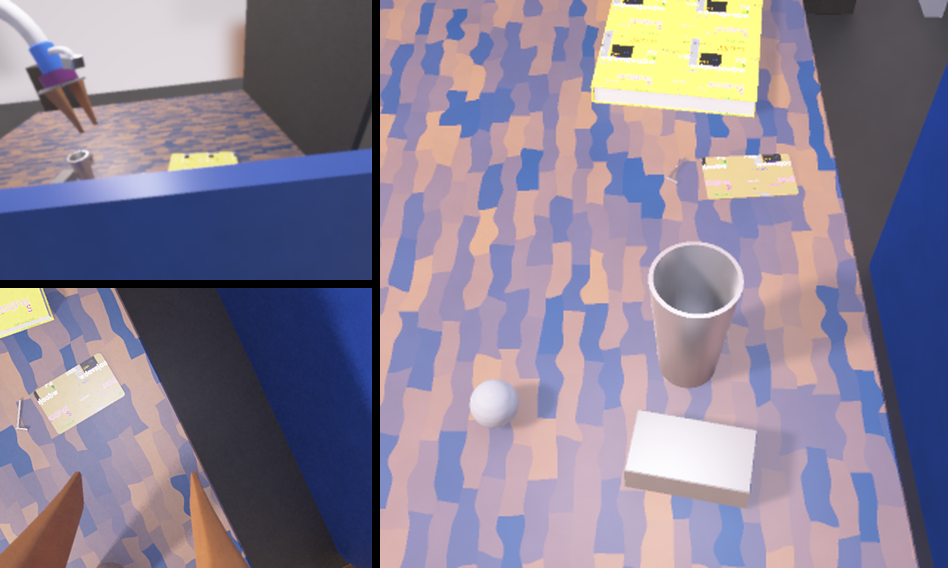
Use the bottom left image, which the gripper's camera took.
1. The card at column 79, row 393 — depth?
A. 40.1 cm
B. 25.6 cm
A
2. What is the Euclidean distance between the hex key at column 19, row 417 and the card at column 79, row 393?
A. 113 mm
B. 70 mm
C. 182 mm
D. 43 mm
B
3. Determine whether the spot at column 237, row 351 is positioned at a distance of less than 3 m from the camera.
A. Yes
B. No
A
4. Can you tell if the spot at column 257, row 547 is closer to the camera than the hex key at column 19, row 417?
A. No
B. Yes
A
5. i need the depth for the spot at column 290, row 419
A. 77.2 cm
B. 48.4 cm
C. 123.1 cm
C
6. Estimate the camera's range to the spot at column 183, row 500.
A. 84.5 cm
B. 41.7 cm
B
